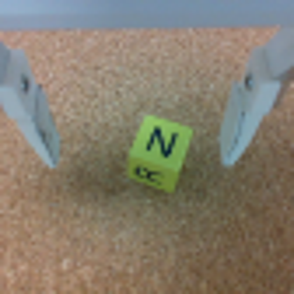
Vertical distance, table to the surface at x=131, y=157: 26 millimetres.
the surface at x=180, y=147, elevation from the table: 29 millimetres.
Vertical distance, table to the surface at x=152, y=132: 30 millimetres.
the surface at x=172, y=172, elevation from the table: 25 millimetres.
